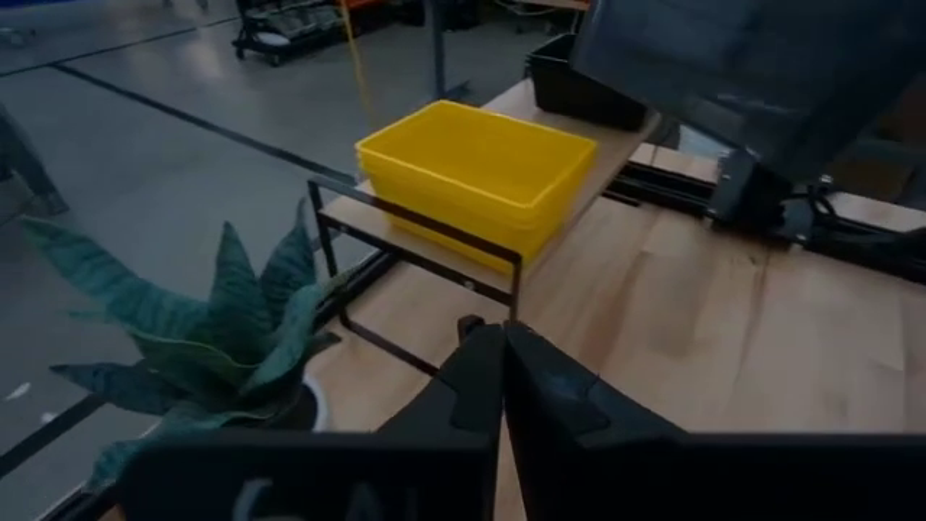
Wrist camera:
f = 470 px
<question>Before I pick it up, is the yellow basket near 481,168 wider than 0.2 meters? Write 1 for yes and 0 for no.</question>
<answer>0</answer>
<question>How far apart, point to point, are the yellow basket near 481,168 and the black basket near 570,94? Answer in a sentence.</question>
<answer>Between the yellow basket near 481,168 and the black basket near 570,94, the distance is 0.209 meters.</answer>
